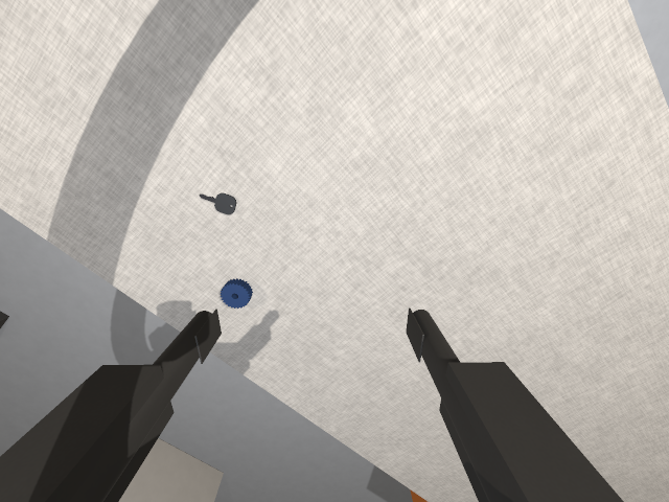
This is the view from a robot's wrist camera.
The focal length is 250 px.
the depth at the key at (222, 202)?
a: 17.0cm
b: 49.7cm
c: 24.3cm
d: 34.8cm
d

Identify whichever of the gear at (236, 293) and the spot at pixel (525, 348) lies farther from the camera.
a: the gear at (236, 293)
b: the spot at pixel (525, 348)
b

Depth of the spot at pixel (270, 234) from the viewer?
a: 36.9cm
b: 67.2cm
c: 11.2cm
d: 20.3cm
a

